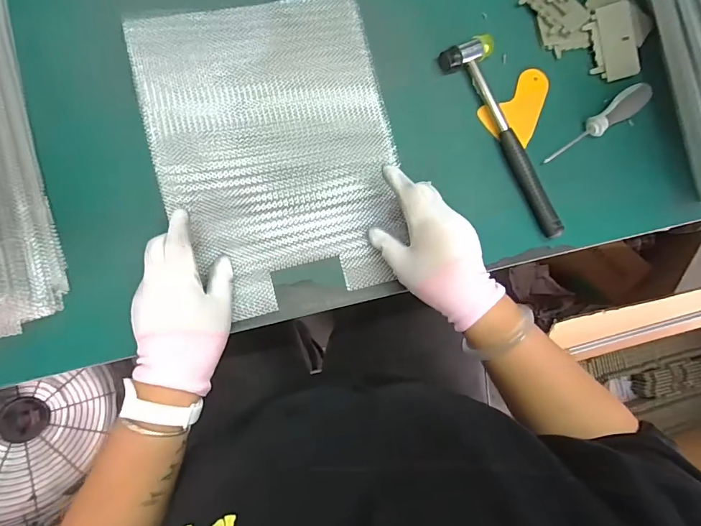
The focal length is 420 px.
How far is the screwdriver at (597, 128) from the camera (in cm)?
49.5
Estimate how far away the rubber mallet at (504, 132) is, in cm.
49.0
